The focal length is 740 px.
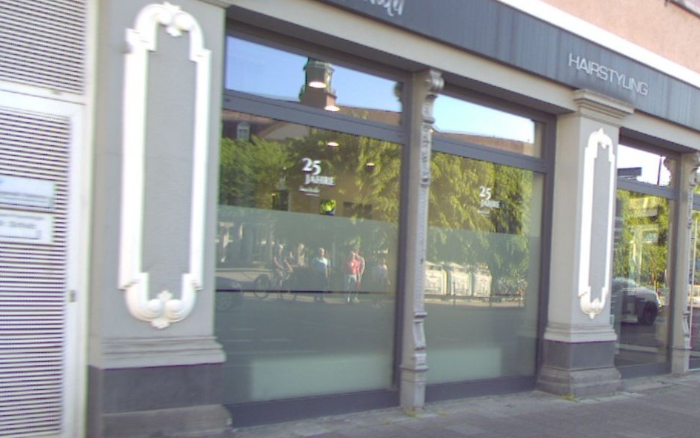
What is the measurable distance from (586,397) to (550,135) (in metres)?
2.80

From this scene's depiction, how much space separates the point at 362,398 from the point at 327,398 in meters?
0.37

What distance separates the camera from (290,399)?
6.00m

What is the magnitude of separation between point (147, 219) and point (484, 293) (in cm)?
2006

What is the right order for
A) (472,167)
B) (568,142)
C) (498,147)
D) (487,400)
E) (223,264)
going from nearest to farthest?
(223,264) → (487,400) → (498,147) → (568,142) → (472,167)

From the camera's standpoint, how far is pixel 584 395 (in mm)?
7558

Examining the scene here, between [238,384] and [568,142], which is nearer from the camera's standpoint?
[238,384]

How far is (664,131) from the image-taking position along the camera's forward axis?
8.97 metres

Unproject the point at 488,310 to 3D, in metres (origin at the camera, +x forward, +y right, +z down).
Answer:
(7.38, 1.42, 0.90)

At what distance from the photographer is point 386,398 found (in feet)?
21.5

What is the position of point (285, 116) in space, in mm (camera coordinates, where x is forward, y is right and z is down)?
(6102, -499, -780)

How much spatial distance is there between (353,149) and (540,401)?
5553 millimetres

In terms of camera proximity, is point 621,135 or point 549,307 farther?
point 621,135

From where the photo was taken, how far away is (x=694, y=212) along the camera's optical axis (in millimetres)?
9704

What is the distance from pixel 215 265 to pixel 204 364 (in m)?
4.80

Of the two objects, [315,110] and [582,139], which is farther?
[582,139]

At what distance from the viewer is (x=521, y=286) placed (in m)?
7.93

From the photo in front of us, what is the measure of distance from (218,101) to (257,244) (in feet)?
3.82

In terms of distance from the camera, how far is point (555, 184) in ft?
26.4

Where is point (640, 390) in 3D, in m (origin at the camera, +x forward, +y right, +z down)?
(7.94, 3.31, 1.87)

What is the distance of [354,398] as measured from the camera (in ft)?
20.9

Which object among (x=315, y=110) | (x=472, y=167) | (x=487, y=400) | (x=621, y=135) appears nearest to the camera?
(x=315, y=110)

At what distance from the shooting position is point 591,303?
790cm
